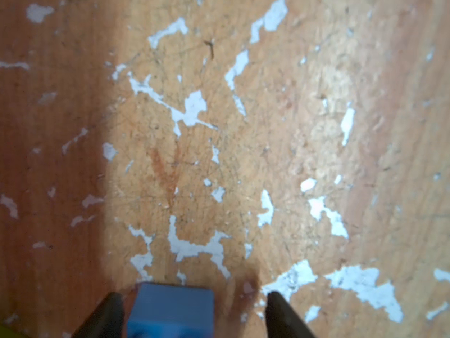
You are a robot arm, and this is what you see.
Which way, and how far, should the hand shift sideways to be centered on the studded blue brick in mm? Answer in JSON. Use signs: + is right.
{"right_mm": -8}
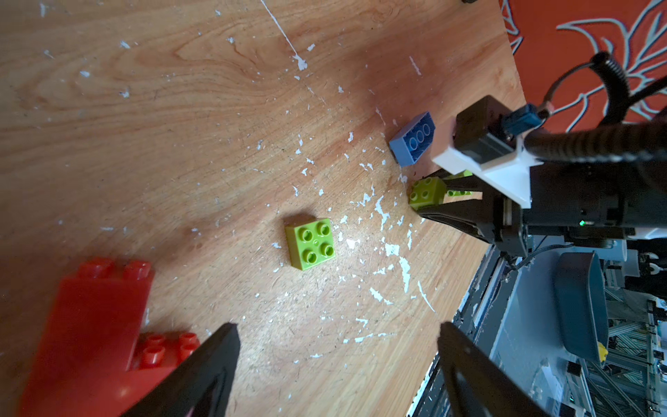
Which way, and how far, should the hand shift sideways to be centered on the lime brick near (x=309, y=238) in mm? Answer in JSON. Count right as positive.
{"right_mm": -21}
